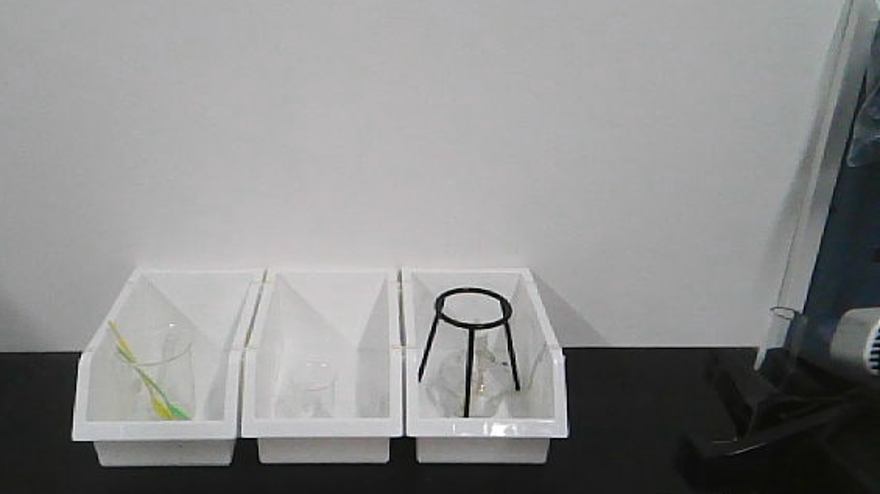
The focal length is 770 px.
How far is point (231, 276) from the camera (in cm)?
90.6
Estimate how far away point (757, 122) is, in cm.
85.2
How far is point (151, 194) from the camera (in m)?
0.872
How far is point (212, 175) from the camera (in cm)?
86.4
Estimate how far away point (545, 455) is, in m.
0.764
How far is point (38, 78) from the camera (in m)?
0.828
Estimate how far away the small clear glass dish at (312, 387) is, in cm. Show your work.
Physical size ~ 5.0 cm
Edges: (290, 387), (334, 387)
Size in the image = 334 - 290 = 44 px
Depth = focal length * physical size / size in the image = 770 * 5.0 / 44 = 87.5 cm
